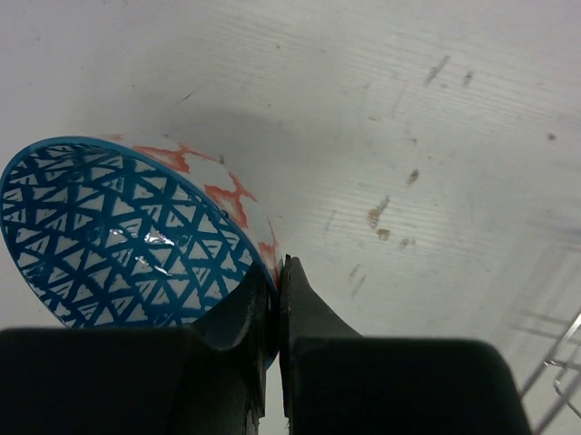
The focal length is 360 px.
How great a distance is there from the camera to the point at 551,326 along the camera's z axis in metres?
0.229

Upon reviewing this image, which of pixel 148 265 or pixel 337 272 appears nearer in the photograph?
pixel 148 265

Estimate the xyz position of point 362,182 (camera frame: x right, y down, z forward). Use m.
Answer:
(0.037, -0.021, 0.198)

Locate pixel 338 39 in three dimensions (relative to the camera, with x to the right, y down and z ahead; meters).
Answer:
(0.020, -0.087, 0.168)

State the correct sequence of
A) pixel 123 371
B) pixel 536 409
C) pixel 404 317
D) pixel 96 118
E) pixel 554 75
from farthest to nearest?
pixel 536 409, pixel 404 317, pixel 96 118, pixel 554 75, pixel 123 371

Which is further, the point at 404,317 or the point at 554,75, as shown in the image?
the point at 404,317

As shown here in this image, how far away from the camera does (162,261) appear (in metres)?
0.180

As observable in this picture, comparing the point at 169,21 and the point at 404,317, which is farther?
the point at 404,317

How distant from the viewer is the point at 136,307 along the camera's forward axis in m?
0.178

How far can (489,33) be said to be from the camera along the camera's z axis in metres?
0.162

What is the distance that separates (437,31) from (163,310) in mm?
189

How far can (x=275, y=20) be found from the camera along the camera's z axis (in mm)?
167

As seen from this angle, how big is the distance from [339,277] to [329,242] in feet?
0.088

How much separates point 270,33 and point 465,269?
0.173 m

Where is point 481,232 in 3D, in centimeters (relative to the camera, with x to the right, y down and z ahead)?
(10.8, 0.7, 20.5)

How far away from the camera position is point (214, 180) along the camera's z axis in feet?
0.406

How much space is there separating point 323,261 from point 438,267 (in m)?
0.071

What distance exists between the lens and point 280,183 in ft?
0.663

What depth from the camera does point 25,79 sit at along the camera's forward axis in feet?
0.620

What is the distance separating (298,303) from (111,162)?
0.371ft

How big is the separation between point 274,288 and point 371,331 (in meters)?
0.152

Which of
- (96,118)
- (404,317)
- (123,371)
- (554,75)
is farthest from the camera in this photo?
(404,317)

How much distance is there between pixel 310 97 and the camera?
0.180 m
